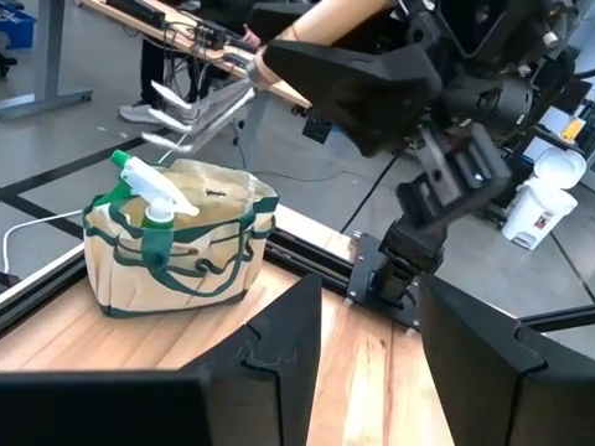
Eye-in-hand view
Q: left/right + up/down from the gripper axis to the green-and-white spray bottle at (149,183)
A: Left by 19.1 centimeters, down by 3.8 centimeters
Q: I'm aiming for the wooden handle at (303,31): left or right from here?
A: Left
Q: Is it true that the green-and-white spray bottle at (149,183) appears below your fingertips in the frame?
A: No
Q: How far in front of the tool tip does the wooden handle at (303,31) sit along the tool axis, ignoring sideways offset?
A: Roughly 10.6 centimeters
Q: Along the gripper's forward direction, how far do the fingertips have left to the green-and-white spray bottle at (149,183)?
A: Roughly 28.1 centimeters
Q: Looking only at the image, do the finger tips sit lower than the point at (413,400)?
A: No
